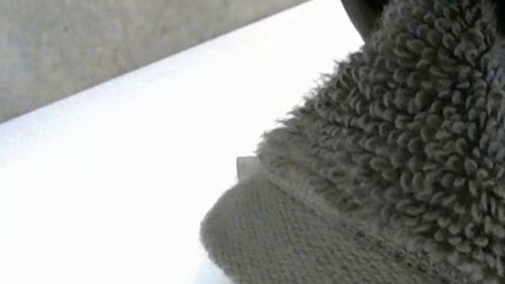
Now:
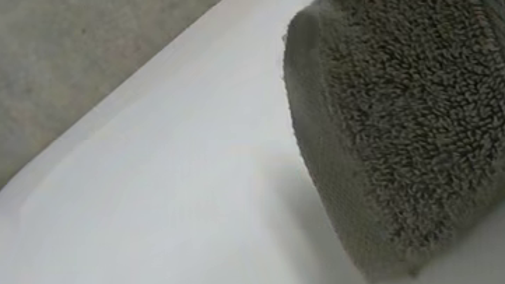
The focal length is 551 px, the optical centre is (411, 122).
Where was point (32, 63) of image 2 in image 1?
[2, 45]
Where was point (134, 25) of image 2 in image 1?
[119, 38]
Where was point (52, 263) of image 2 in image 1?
out of view
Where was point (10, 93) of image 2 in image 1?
out of view
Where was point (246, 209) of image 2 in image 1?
out of view
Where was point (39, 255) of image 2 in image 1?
out of view
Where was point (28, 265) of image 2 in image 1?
out of view
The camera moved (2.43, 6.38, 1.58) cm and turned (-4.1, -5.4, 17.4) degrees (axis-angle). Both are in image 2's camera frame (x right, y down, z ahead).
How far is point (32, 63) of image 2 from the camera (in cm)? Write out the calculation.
In image 1: (2, 45)
Lens distortion: too large to triangulate
Estimated depth ~ 57.8 cm
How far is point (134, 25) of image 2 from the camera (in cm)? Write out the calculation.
In image 1: (119, 38)
Lens distortion: small
With the camera's turn undone = (119, 38) rotated by (4.1, 5.4, -17.4) degrees = (163, 83)
Parallax in y = 83 - 25 = 58 px
Pixels from centre = 83 - 122 = -39 px
Depth = (focal length * move down - pixels from centre * move ahead) / parallax = (551 * 6.38 - (-39) * 1.58) / 58 = (3515.38 - (-61.62)) / 58 = 3577 / 58 = 61.7 cm
